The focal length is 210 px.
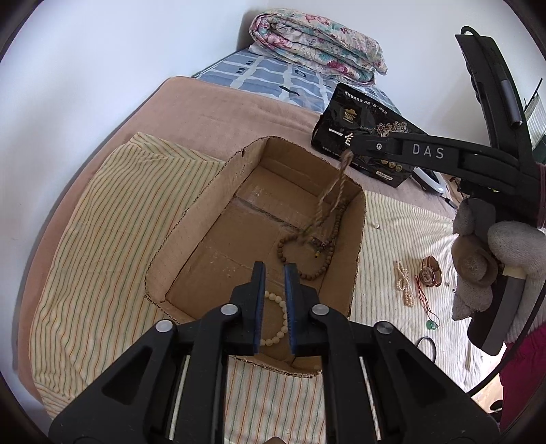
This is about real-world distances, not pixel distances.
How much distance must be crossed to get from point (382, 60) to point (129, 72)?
44.09 inches

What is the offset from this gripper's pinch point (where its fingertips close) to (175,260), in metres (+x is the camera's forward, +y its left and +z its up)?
(0.059, 0.097, -0.009)

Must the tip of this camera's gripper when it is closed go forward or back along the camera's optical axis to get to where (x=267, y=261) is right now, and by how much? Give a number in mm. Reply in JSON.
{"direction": "forward", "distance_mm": 117}

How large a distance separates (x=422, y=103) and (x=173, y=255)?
201.2cm

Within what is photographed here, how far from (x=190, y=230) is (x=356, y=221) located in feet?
0.669

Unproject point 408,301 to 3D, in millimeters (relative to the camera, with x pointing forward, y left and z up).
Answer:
(273, -221, -140)

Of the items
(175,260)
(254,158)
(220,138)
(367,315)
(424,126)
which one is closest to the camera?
(175,260)

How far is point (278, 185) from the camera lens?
31.6 cm

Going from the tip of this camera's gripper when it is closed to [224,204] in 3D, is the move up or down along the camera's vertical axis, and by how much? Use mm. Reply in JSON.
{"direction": "up", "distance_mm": 49}

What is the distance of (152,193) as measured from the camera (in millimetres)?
249

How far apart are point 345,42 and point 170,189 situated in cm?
106.1

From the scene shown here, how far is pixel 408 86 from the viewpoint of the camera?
1.203m

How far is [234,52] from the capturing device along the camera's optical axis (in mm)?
828

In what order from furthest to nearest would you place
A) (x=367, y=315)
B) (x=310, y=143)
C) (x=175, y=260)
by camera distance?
(x=310, y=143) > (x=367, y=315) > (x=175, y=260)

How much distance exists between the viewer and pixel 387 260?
1.011ft

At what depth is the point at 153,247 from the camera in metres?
0.214

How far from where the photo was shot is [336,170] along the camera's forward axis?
29.1 centimetres

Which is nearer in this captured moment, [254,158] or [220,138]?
[254,158]

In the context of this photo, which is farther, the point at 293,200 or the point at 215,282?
the point at 293,200

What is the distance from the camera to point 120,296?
17.3 centimetres

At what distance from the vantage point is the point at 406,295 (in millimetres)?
277

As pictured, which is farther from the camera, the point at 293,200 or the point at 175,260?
the point at 293,200

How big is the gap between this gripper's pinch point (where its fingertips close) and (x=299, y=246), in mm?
143

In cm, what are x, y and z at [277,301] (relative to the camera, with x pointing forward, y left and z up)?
(21.8, -0.4, -9.4)

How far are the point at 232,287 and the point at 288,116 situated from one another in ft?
1.355

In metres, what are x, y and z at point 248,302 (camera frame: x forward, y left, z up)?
(0.081, 0.011, -0.036)

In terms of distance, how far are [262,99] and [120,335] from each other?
551 mm
